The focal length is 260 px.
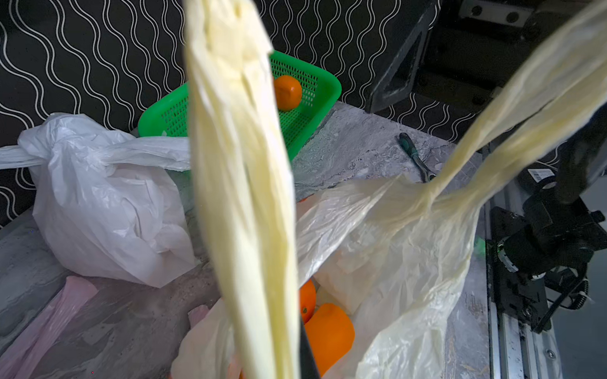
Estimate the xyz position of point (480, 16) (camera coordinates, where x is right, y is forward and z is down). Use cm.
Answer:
(11.2, 16.8, -10.3)

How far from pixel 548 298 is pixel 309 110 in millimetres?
539

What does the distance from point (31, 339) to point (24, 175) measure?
0.253 meters

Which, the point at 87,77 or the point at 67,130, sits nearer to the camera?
the point at 67,130

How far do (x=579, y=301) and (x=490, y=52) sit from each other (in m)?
0.485

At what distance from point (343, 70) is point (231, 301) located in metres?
0.730

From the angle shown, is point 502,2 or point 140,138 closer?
point 502,2

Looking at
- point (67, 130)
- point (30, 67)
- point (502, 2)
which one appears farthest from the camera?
point (30, 67)

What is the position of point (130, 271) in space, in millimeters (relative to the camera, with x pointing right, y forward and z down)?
(-201, 294, 89)

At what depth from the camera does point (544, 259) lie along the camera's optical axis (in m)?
0.410

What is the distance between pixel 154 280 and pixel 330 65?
0.636 metres

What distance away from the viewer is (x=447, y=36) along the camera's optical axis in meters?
0.182

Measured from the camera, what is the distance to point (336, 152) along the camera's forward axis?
1.923 feet

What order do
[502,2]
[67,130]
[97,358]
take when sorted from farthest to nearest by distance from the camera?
[97,358]
[67,130]
[502,2]

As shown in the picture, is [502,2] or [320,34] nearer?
[502,2]

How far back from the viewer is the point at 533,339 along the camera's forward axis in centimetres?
41.2

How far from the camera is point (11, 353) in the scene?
11.81 inches

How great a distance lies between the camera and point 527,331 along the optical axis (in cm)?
41.9

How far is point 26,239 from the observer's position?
1.235 feet

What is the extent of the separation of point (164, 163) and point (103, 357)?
0.784 feet

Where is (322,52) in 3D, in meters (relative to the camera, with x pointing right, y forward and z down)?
(0.049, 0.696, -0.348)

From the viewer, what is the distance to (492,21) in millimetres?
165

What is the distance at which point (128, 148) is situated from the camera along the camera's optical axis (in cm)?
30.1
